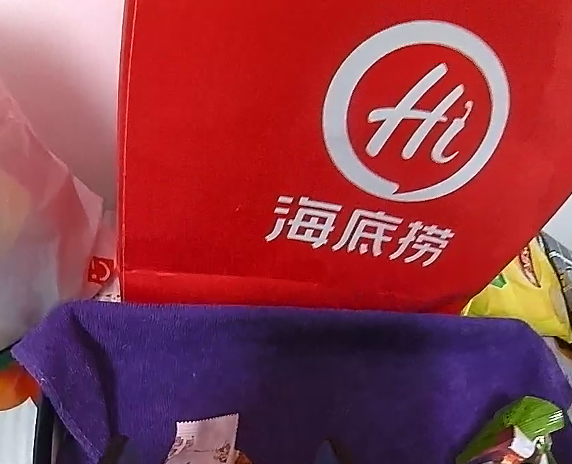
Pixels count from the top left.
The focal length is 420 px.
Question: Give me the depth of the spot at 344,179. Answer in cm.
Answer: 18 cm

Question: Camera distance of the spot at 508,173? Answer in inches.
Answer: 7 in

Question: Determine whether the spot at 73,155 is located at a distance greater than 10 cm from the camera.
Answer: yes

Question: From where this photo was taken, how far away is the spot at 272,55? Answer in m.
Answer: 0.13 m

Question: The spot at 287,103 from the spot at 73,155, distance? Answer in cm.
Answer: 17 cm

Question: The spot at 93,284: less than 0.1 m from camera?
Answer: no

